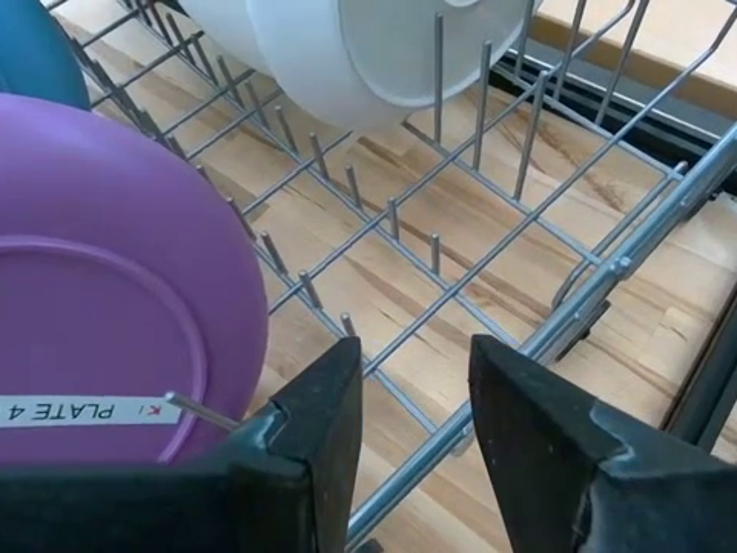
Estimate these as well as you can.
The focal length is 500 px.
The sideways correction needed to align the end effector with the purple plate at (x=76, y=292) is 10.3 centimeters left.
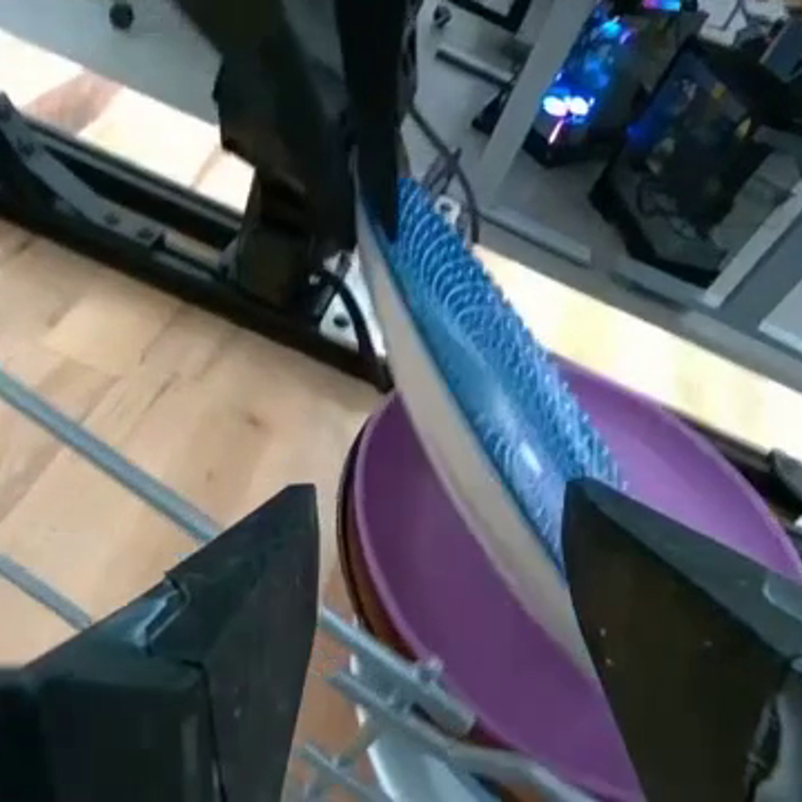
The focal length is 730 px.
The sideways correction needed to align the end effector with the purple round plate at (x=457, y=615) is 1.8 centimeters right.
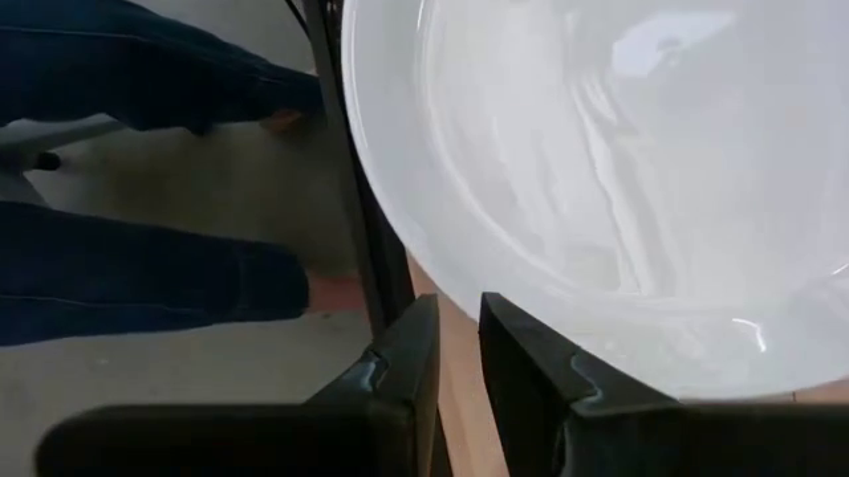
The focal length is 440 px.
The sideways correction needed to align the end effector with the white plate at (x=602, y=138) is 5.8 centimeters right.
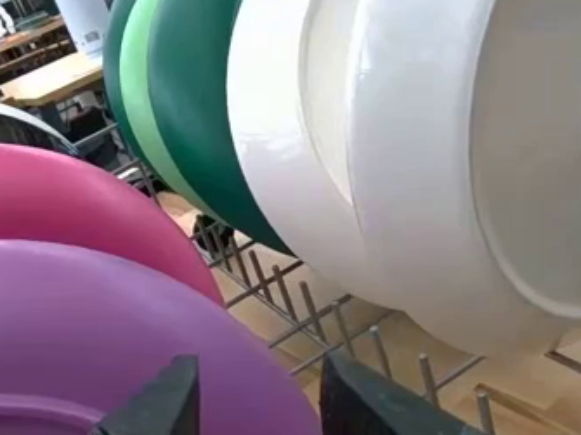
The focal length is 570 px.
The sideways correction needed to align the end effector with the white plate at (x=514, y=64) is 8.1 centimeters right.
